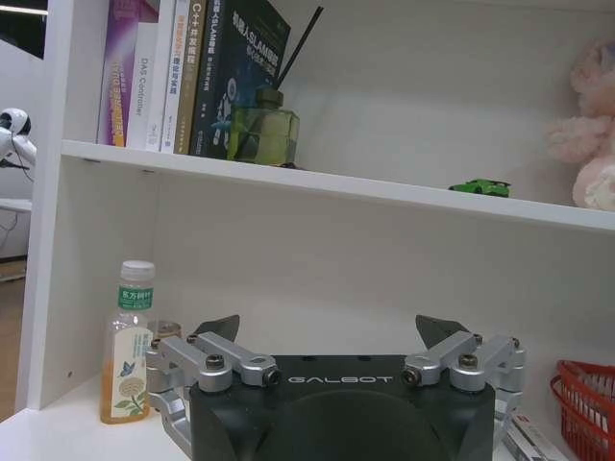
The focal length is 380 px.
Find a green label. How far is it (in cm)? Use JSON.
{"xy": [131, 298], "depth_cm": 47.0}
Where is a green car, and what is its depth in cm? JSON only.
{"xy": [479, 186], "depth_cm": 44.7}
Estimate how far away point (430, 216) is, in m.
0.632
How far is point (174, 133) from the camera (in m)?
0.484
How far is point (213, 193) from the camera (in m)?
0.674
